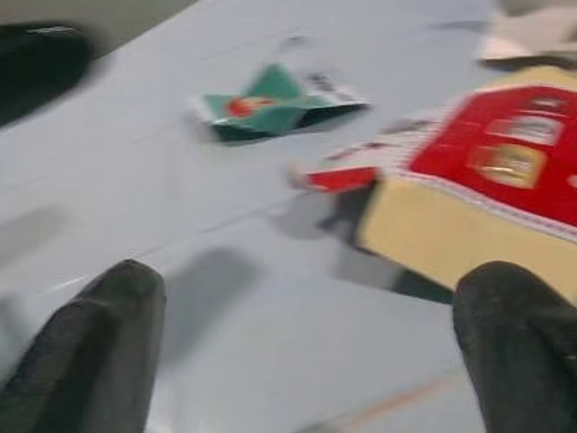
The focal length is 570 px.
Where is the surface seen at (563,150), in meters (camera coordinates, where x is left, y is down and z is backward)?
(-0.099, -0.023, -0.210)

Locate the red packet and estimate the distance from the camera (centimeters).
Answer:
[541,156], 20.9 centimeters

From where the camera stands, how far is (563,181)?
200 millimetres

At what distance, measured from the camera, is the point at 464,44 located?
352 millimetres

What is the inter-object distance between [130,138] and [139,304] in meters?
0.27

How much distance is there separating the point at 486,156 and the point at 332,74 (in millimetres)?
144

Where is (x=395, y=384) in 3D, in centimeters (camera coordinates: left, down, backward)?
(-3.1, 4.8, -16.1)

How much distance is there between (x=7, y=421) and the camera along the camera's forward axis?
57 mm

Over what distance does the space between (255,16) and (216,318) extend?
0.36m

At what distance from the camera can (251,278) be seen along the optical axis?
211mm

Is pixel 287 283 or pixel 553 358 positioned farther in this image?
pixel 287 283

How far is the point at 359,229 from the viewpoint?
0.738ft

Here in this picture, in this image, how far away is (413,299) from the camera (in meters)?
0.19

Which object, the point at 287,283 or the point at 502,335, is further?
the point at 287,283

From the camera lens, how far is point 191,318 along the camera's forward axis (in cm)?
19.9

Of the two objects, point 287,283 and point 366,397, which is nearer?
point 366,397

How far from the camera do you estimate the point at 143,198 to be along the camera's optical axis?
0.909 ft

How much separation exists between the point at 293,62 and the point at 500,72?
11.3 centimetres
